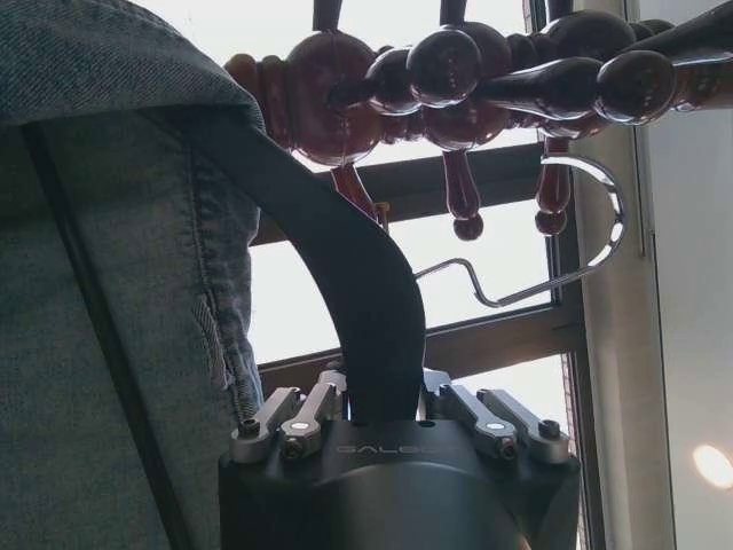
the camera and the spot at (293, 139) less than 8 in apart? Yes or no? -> No
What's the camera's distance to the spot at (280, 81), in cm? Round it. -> About 28 cm
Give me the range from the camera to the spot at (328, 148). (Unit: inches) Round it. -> About 11 in
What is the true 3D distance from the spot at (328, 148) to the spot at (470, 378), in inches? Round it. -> About 50 in
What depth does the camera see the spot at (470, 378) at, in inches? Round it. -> About 57 in
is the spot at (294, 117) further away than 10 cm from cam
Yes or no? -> Yes
